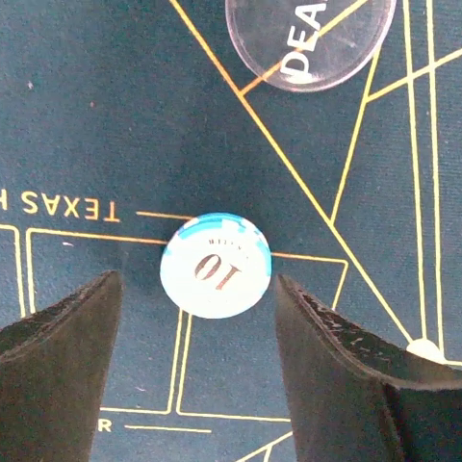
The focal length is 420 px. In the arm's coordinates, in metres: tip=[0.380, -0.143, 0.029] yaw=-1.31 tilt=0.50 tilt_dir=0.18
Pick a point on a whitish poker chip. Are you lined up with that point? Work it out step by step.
Whitish poker chip: at (216, 260)
Going straight down, the gripper lands at: (196, 277)
Gap right in the image ≈ 0.007 m
Gap up in the image ≈ 0.006 m
Image right, in the arm's axes = (cos(yaw), sin(yaw)) = (cos(-1.31), sin(-1.31)) = (0.258, -0.966)
Image up, in the arm's axes = (-sin(yaw), cos(yaw)) = (0.966, 0.258)
Move = gap right * image right + gap up * image up = 0.007 * (0.258, -0.966) + 0.006 * (0.966, 0.258) = (0.008, -0.005) m
Target = tip + move = (0.380, -0.143) + (0.008, -0.005) = (0.388, -0.148) m
Length of the move = sqrt(0.008^2 + (-0.005)^2) = 0.009 m
Lined up (within 0.02 m)? 0.009 < 0.02, so yes
